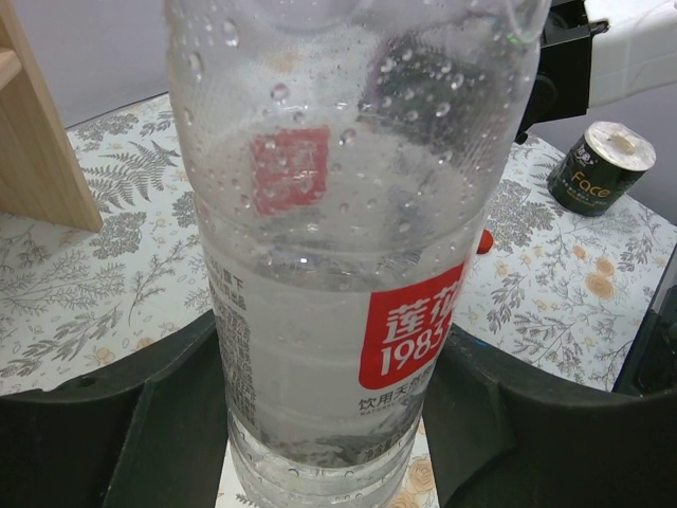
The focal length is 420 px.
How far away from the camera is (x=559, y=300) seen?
529mm

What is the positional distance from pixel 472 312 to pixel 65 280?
450 mm

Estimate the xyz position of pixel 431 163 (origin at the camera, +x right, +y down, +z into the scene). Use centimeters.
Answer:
(1.4, -1.3, 5.8)

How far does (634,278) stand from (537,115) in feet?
1.408

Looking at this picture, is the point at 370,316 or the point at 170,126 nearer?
the point at 370,316

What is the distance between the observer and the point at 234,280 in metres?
0.071

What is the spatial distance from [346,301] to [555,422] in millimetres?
32

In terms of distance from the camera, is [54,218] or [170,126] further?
[170,126]

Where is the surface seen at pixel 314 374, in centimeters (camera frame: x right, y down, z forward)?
(-0.3, 2.1, 7.4)

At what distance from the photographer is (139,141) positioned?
21.75 inches

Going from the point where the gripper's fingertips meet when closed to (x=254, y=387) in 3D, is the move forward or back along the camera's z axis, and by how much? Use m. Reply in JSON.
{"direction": "back", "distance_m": 0.065}

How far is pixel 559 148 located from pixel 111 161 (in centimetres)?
72.7

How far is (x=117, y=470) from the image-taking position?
0.210 feet

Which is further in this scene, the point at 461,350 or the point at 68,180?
the point at 68,180

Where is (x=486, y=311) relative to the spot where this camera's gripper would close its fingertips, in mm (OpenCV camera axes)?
(189, 47, 349)

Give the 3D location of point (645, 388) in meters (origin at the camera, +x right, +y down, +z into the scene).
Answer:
(0.364, 0.151, 0.472)

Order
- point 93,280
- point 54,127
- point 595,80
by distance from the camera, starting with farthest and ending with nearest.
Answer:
point 93,280 > point 54,127 > point 595,80

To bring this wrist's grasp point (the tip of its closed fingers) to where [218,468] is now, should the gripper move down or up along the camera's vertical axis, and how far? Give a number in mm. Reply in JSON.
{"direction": "down", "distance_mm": 43}

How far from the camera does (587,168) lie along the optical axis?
57.9 centimetres

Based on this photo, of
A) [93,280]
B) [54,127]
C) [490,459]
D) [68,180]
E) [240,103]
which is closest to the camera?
[240,103]

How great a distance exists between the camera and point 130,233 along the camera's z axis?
1.542 feet

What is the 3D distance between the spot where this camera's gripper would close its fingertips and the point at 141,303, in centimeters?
33.8

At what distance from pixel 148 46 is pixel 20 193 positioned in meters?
0.286

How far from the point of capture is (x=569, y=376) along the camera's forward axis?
1.536 ft

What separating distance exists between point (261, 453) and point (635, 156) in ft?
2.182

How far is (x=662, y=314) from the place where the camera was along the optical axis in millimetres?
545

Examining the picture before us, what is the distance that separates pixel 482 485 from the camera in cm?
7.9
